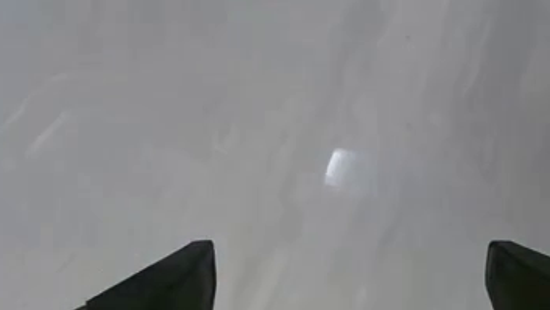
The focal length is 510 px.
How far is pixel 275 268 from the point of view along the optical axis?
0.23 metres

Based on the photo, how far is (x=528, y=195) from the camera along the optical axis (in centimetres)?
24.6

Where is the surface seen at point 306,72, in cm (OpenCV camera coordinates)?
(1.8, -4.7, 29.3)

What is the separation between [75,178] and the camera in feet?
0.84

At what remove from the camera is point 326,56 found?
0.983 feet

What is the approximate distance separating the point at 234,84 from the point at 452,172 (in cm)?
12.8

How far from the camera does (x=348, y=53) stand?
0.30m

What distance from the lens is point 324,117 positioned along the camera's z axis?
0.28 m

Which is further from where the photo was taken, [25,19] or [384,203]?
[25,19]

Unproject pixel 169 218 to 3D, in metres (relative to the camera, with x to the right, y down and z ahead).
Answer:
(-0.050, 0.031, 0.242)

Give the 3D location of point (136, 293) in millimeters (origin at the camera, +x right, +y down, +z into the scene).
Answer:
(-22, 22, 79)

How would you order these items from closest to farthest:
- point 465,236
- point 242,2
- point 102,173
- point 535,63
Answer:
point 465,236
point 102,173
point 535,63
point 242,2

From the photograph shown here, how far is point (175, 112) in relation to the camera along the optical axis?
278 millimetres

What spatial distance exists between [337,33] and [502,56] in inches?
3.95

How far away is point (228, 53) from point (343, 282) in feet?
0.50

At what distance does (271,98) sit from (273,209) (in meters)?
0.07

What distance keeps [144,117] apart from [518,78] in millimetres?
214

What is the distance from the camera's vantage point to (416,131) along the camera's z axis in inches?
10.58

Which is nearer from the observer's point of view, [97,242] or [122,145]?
[97,242]

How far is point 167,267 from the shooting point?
91mm

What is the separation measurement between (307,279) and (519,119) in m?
0.15

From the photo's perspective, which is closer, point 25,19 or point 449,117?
point 449,117

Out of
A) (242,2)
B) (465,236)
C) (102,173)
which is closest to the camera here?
(465,236)
